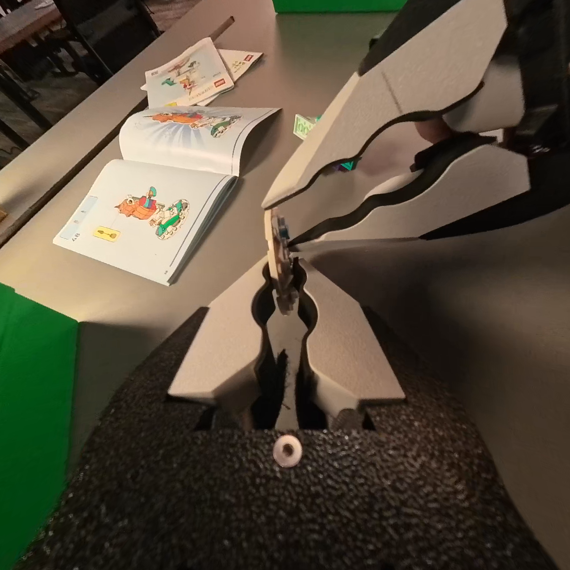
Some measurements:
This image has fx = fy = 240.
I'm trying to figure out if the grey table located at x=92, y=293 or point x=489, y=446 is closer to the camera. Which? Answer: Point x=489, y=446, it seems.
Which is nearer to us in this shot, the open instruction booklet located at x=145, y=210 or the round studded toy-brick plate located at x=277, y=246? Answer: Should be the round studded toy-brick plate.
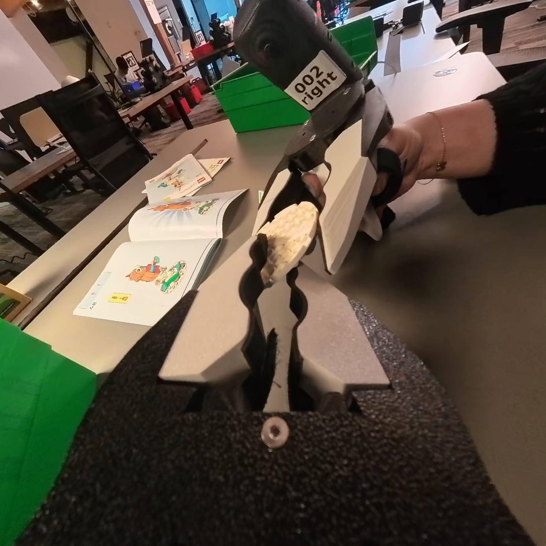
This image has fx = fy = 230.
I'm trying to figure out if the open picture booklet located at x=165, y=254 or point x=63, y=142 is closer to the camera. Which? Answer: The open picture booklet located at x=165, y=254, it seems.
Which is nearer to us in this shot, point x=57, y=65 or point x=305, y=146? Answer: Should be point x=305, y=146.
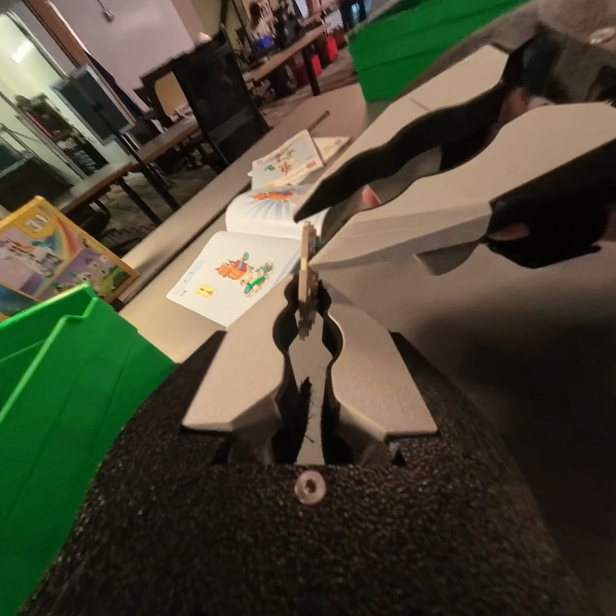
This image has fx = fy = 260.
I'm trying to figure out if point x=600, y=398 or the grey table located at x=500, y=333 is closer to the camera. Which? Answer: Point x=600, y=398, it seems.
Which is nearer to us in this shot, point x=66, y=487 or the thin tan studded disc located at x=304, y=253? Answer: Should be the thin tan studded disc located at x=304, y=253.
